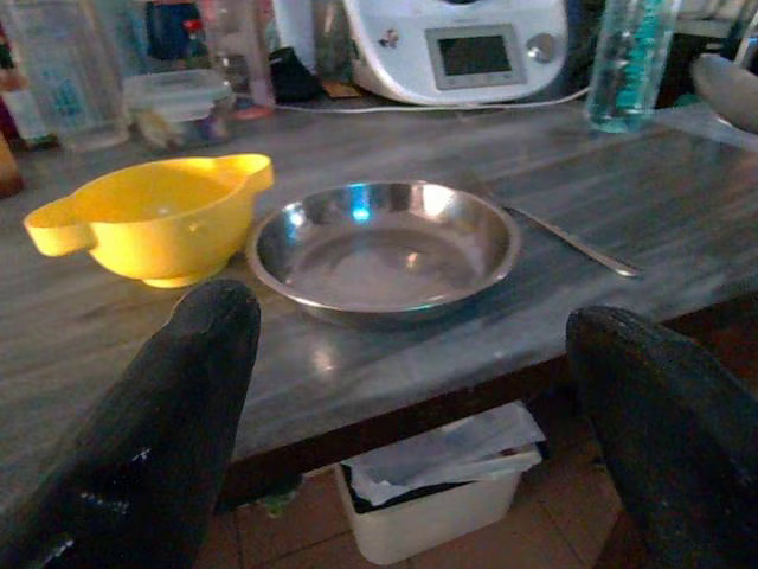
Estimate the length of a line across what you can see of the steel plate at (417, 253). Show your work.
Actual size ≈ 14.9 cm
Edges: (247, 258), (518, 251)
Apparent size = √((518 - 247)² + (258 - 251)²) = 271 px
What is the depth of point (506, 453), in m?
0.727
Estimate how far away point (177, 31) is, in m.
0.645
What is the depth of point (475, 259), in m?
0.301
